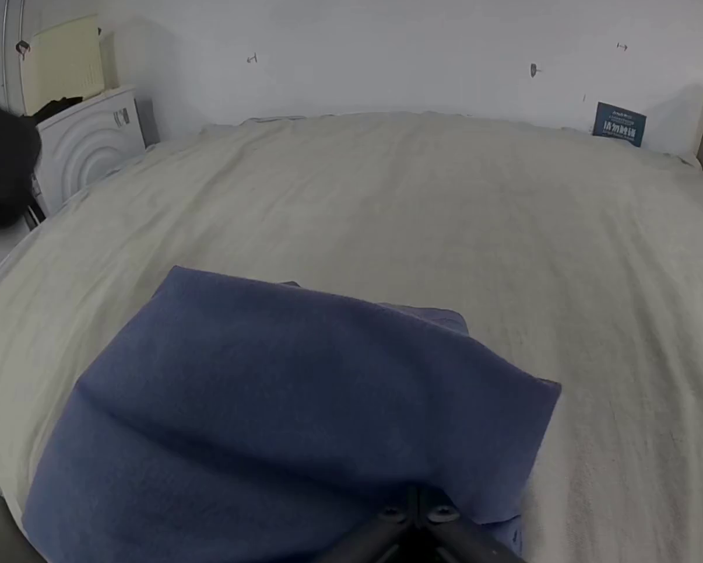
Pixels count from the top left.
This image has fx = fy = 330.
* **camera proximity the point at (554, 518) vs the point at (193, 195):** The point at (554, 518).
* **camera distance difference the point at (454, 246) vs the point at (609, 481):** 16 centimeters.
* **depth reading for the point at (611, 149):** 56 centimeters.
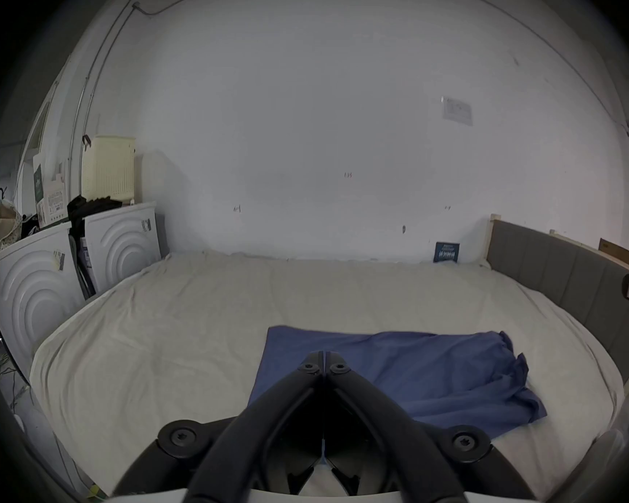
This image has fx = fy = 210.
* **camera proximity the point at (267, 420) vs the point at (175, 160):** The point at (267, 420).
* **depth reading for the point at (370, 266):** 99 centimeters.
